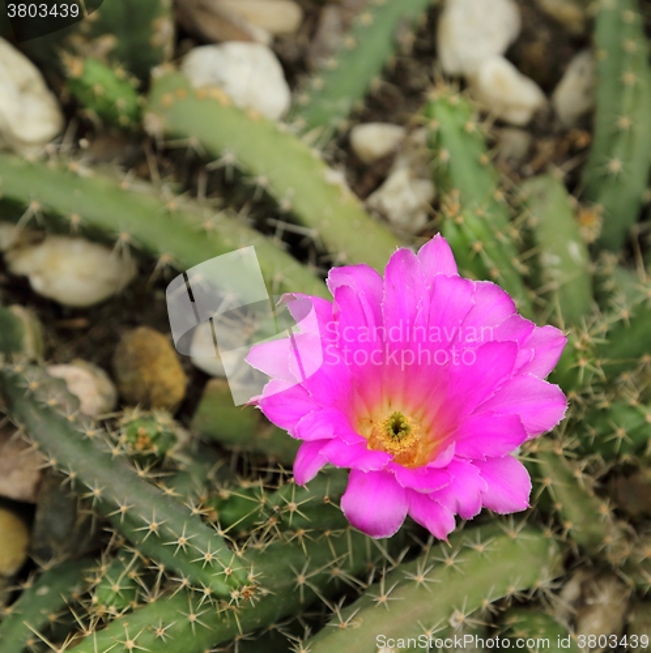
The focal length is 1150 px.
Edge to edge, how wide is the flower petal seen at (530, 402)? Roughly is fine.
12 mm
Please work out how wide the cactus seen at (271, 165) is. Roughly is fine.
18 mm
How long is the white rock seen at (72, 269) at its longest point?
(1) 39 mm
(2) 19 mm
1
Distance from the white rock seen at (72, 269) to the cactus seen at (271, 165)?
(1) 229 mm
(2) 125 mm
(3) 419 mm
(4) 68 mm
4
